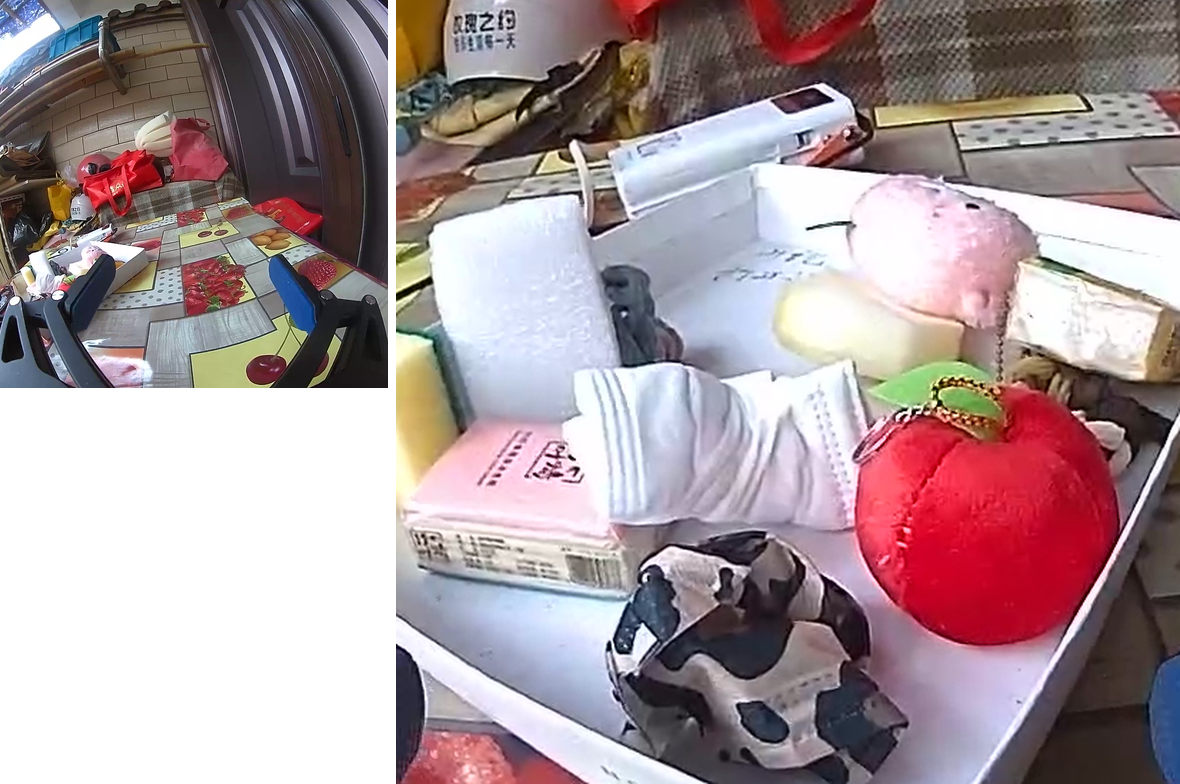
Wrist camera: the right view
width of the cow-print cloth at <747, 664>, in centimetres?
Approximately 5.3 centimetres.

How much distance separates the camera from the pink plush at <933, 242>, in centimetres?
Approximately 28.1 centimetres.

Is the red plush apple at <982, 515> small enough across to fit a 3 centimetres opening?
No.

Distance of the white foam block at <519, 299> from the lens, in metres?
Approximately 0.258 metres.

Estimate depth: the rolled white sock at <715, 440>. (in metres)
Approximately 0.224 metres.

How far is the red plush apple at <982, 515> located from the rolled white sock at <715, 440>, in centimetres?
Approximately 7.3 centimetres.

